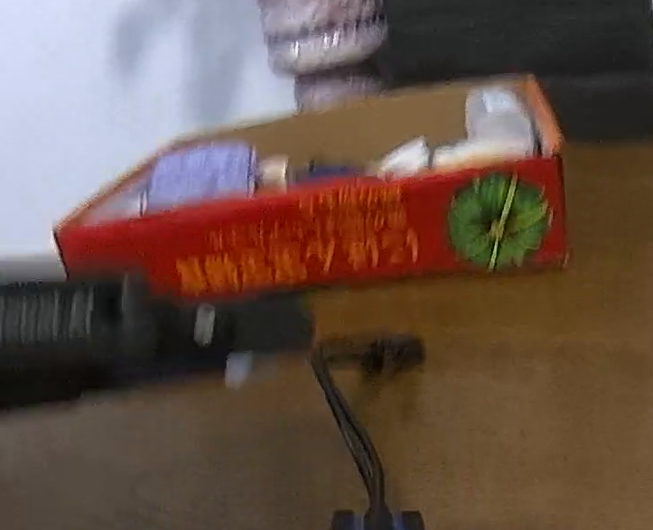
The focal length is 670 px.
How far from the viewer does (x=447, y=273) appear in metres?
0.39

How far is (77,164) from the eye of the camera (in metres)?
1.08

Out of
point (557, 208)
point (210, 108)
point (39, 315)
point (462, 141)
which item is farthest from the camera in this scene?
point (210, 108)

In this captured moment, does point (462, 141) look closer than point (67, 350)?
No

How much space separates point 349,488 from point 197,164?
0.34 metres

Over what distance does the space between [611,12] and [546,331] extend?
0.36 m

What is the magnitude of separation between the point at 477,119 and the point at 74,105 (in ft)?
2.52

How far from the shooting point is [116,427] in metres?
0.33

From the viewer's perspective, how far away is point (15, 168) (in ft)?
3.80

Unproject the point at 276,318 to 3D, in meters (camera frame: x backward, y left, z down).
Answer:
(-0.161, 0.012, 0.013)

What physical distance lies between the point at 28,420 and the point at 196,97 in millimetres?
641

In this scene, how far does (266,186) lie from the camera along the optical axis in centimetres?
52.9

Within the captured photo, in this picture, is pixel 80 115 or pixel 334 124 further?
pixel 80 115

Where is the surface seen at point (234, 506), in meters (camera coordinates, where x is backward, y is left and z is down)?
(-0.254, 0.038, 0.095)

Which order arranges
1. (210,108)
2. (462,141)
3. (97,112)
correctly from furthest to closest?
(97,112), (210,108), (462,141)

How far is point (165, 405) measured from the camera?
334 mm

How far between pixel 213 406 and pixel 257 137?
1.125ft

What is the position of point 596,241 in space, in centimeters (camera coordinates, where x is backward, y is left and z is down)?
(-39.1, -16.5, -1.8)

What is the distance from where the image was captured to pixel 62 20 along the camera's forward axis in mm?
952

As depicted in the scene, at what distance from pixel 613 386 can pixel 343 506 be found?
0.413 ft

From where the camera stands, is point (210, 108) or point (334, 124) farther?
point (210, 108)

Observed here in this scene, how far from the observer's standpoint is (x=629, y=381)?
0.870 feet

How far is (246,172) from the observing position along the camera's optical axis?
518mm
